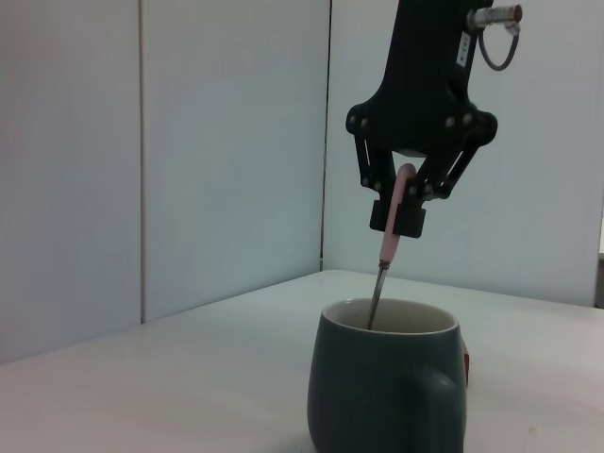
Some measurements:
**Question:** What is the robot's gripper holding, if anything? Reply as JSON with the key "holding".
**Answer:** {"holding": "a utensil with a pink handle and a thin metal shaft"}

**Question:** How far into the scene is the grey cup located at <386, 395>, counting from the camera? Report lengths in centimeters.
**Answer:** 28.4 centimetres

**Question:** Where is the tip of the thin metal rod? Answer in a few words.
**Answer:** Inside the mug

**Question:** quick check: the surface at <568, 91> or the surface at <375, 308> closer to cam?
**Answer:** the surface at <375, 308>

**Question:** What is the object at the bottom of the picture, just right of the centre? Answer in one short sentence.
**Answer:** It is a dark grey-green mug with a pale inside.

